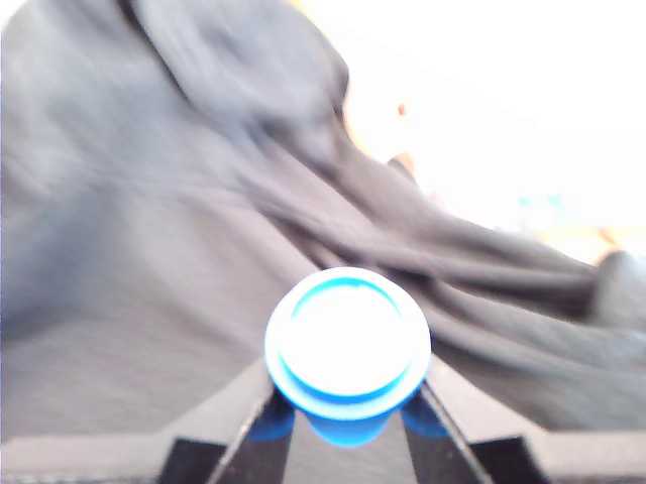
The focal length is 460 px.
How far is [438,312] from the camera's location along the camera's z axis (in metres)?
0.373

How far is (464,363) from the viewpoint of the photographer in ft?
1.130

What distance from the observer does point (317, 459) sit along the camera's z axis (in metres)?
0.298

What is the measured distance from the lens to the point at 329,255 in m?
0.410

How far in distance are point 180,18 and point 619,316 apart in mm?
436

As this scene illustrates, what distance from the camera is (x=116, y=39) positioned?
0.385 meters

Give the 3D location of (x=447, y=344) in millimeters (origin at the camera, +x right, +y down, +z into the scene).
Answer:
(93, 81, 353)

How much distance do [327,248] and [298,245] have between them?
0.093 ft

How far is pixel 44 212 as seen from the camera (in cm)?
34.3

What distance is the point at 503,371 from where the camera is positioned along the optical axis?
0.339 m

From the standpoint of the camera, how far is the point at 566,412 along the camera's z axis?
1.042ft

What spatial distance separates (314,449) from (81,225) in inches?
9.52

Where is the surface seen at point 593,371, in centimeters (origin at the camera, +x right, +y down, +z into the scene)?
(19.4, 9.6, 33.5)

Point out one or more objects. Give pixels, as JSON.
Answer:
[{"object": "small blue plastic coffee capsule", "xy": [347, 347]}]
